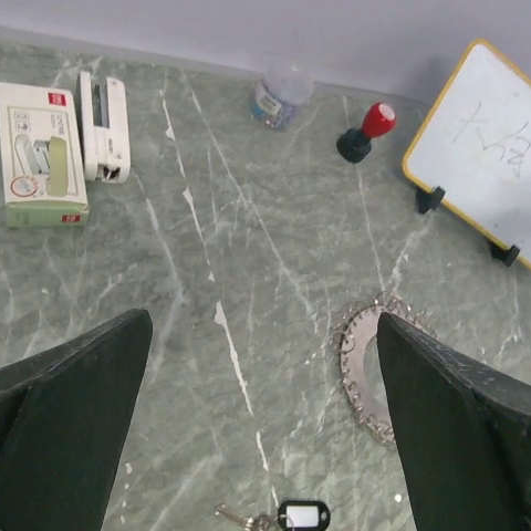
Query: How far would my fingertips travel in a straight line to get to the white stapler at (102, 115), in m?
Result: about 0.31 m
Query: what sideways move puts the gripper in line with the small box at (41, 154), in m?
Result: left 0.18 m
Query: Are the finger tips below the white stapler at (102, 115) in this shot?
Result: yes
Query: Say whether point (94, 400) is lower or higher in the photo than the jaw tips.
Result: lower
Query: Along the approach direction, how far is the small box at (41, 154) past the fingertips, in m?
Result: about 0.18 m
